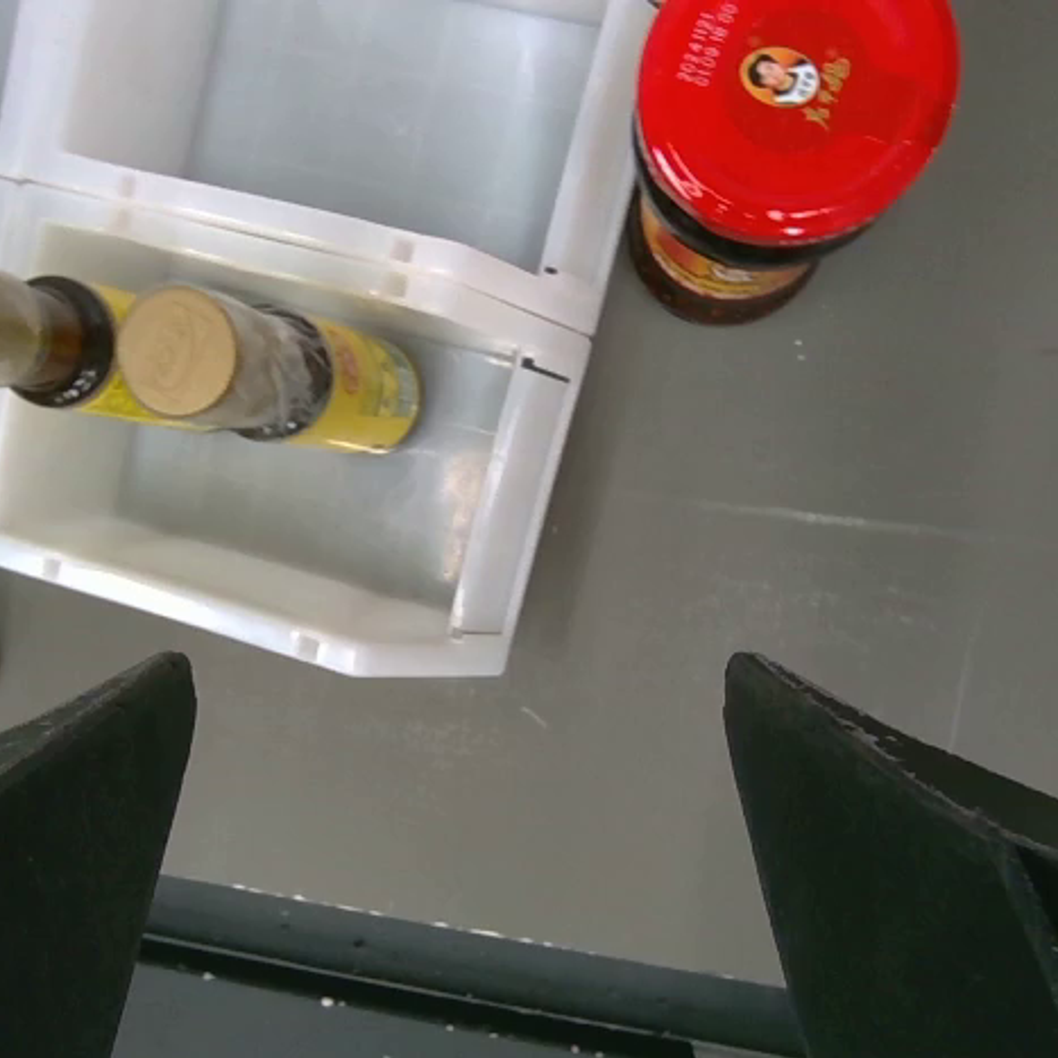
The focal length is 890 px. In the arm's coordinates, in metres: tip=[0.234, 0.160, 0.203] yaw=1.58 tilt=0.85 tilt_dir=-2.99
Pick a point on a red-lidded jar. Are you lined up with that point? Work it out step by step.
Red-lidded jar: pixel (789, 114)
Where the gripper would land if lowered straight down: (547, 586)
Gap right in the image ~ 0.062 m
Gap up in the image ~ 0.110 m
Image right, in the arm's axes = (cos(yaw), sin(yaw)) = (cos(1.58), sin(1.58)) = (-0.009, 1.000)
Image up, in the arm's axes = (-sin(yaw), cos(yaw)) = (-1.000, -0.009)
Move = gap right * image right + gap up * image up = 0.062 * (-0.009, 1.000) + 0.110 * (-1.000, -0.009) = (-0.111, 0.061) m
Target = tip + move = (0.234, 0.160) + (-0.111, 0.061) = (0.123, 0.221) m
Distance to move = sqrt((-0.111)**2 + 0.061**2) = 0.127 m
Lined up (within 0.02 m)? 0.127 >= 0.02, so no
